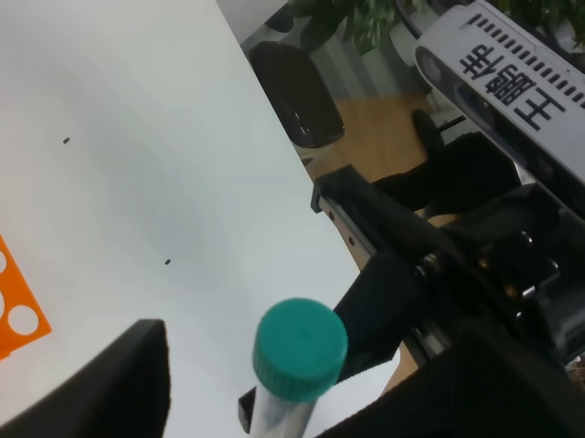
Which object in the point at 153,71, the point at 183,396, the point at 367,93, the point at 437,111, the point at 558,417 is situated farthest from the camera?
the point at 437,111

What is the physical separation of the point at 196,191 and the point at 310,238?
0.558 feet

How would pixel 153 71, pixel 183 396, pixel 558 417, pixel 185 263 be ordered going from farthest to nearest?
pixel 153 71 > pixel 185 263 > pixel 183 396 > pixel 558 417

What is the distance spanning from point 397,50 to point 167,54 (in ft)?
9.293

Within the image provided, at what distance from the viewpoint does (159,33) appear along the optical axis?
57.0 cm

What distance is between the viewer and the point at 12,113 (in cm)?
38.6

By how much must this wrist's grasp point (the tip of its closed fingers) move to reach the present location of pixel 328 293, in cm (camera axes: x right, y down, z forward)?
(3.1, 4.9, 49.0)

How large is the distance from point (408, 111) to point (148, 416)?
2934 mm

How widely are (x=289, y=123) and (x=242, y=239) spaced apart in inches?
30.12

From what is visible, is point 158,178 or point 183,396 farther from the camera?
point 158,178

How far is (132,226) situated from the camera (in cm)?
42.7

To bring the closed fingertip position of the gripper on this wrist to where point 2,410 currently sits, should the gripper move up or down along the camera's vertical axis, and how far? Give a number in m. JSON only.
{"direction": "down", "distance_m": 0.071}

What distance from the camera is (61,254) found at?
369 millimetres

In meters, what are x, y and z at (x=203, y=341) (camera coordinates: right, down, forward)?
(-0.074, 0.093, 0.435)

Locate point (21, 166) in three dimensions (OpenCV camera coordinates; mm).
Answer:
(-184, -37, 373)

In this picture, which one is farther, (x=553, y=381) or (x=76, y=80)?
(x=76, y=80)

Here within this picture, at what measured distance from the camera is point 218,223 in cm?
51.2

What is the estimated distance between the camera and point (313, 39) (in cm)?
148.4

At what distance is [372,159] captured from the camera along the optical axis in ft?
7.420

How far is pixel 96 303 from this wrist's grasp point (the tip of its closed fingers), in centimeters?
28.6

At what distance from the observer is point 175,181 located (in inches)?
19.28

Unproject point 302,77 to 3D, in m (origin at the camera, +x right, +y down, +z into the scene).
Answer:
(0.011, -0.357, 1.363)

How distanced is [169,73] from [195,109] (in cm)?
4.2

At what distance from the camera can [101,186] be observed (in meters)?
0.421

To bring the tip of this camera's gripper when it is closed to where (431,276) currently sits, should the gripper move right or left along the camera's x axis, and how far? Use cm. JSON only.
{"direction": "right", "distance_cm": 4.0}

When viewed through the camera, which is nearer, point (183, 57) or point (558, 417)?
point (558, 417)

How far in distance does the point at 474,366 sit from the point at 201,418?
32.9 centimetres
